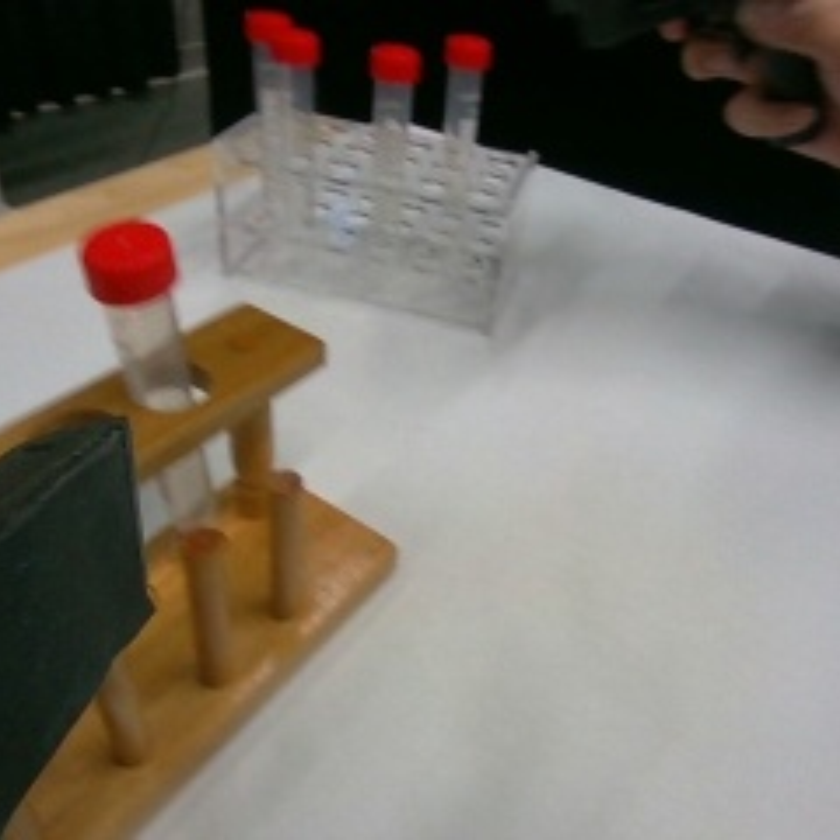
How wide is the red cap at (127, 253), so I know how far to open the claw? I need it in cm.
2.0 cm
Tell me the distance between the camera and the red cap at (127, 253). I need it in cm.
17.2 cm
